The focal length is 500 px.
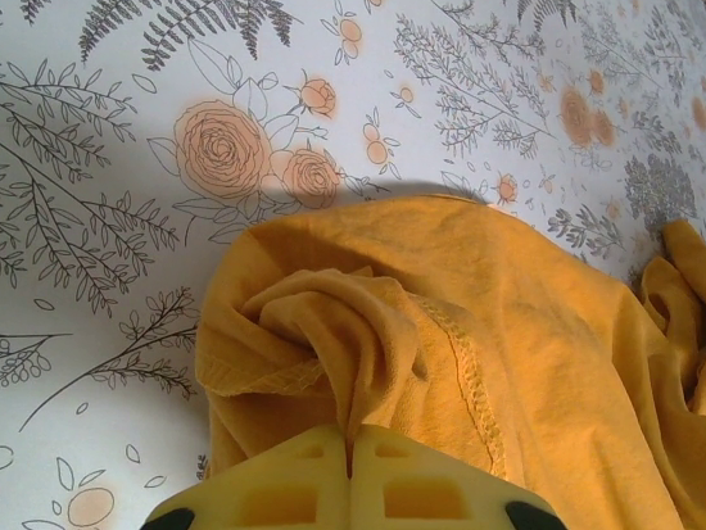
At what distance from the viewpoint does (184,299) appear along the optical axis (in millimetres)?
175

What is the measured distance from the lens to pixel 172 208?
0.579ft

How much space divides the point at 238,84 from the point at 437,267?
11.0cm

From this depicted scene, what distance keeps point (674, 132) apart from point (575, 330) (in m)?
0.363

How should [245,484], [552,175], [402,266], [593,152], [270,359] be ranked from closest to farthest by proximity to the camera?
[245,484]
[270,359]
[402,266]
[552,175]
[593,152]

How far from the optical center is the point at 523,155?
32.3 cm

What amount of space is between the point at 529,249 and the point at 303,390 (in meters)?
0.191

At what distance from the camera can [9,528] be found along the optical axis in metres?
0.135

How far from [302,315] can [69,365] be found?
0.287 ft

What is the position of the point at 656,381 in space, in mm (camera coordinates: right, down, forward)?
(187, 72, 310)

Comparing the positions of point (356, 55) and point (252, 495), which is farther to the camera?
point (356, 55)

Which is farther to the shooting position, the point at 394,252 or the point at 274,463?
the point at 394,252

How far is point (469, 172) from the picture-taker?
11.22 inches

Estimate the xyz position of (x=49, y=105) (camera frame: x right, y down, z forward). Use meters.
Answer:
(-0.097, -0.051, 0.156)

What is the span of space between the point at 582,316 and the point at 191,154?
0.714 ft

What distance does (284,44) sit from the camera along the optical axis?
217mm

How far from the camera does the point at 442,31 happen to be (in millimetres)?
288

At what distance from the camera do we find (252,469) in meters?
0.074

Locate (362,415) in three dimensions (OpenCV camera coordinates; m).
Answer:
(0.002, 0.026, 0.087)

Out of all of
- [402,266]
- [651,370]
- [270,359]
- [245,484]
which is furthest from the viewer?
[651,370]

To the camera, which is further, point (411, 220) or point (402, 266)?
point (411, 220)

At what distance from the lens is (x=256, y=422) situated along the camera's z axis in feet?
0.402

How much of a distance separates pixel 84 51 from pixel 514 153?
244mm
